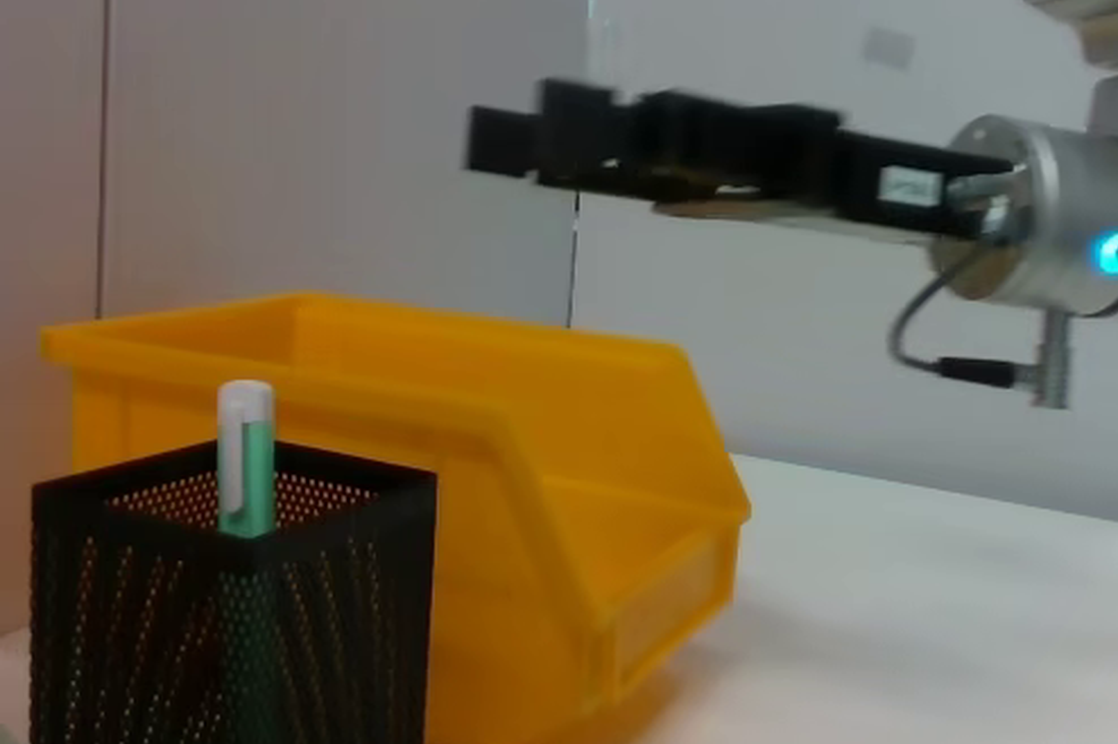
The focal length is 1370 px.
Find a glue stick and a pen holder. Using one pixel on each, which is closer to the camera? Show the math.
Glue stick: at (245, 464), depth ≈ 38.5 cm
Pen holder: at (227, 636), depth ≈ 31.9 cm
Depths: 31.9 < 38.5
Closer: pen holder
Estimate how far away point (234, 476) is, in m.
0.385
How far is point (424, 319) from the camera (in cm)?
57.6
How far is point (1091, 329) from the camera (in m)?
0.828
